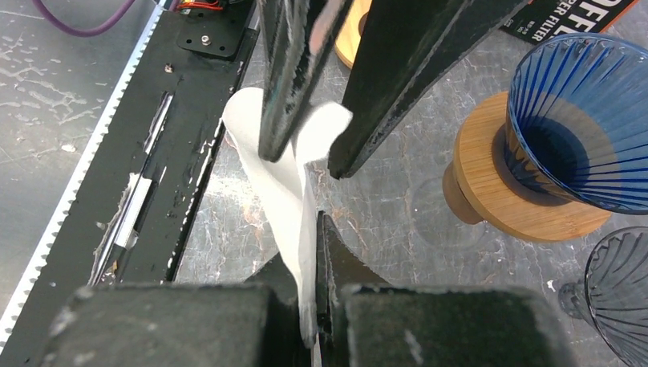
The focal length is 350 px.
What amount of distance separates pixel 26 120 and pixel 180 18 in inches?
7.91

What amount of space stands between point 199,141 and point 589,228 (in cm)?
33.6

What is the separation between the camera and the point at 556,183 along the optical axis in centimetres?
15.2

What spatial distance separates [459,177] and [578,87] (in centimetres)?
8.2

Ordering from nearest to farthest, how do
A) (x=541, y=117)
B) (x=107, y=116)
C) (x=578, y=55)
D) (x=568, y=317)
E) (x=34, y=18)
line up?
(x=578, y=55) < (x=541, y=117) < (x=568, y=317) < (x=107, y=116) < (x=34, y=18)

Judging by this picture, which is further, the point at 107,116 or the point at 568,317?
the point at 107,116

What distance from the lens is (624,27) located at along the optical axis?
17.24 inches

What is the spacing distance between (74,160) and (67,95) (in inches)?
3.17

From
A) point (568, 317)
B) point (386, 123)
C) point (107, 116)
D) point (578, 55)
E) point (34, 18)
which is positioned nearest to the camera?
point (386, 123)

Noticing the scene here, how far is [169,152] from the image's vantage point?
359 millimetres

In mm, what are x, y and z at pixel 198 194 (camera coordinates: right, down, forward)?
(-127, 11, 347)

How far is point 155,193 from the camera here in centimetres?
34.4

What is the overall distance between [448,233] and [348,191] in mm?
107

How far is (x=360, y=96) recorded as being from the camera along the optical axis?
10.4 centimetres

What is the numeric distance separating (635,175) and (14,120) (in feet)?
1.726

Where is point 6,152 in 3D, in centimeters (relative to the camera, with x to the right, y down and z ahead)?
(-32.6, -3.1, 35.0)

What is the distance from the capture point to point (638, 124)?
18.7 centimetres

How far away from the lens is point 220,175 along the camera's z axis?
13.94 inches

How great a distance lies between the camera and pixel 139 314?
0.105ft

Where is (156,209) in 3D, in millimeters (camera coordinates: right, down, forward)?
(-165, 25, 340)

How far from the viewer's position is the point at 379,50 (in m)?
0.096

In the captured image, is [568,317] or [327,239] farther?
[568,317]

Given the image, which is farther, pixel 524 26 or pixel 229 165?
pixel 524 26
